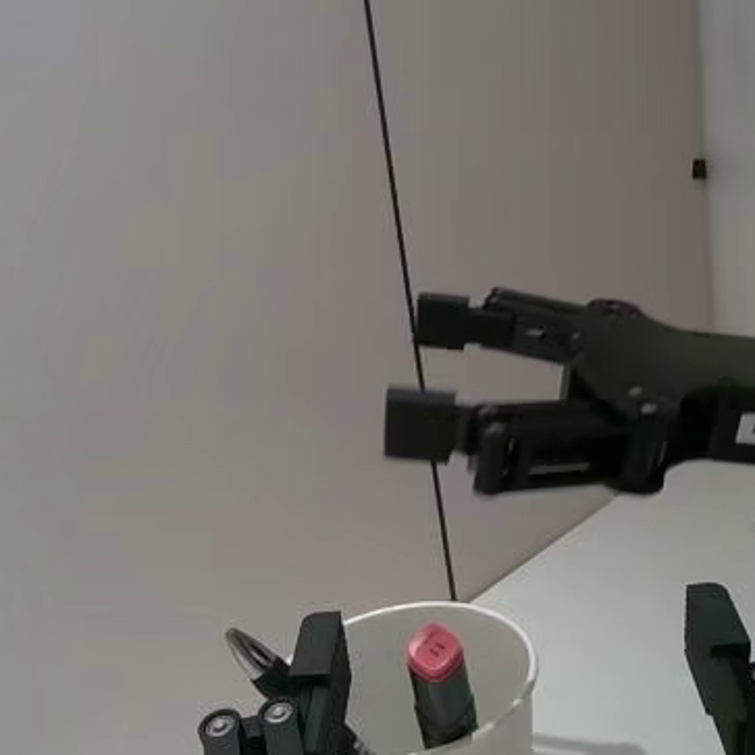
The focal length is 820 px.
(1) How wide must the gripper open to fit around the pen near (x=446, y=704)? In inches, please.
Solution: 0.6 inches
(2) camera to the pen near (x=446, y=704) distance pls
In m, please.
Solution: 0.220 metres
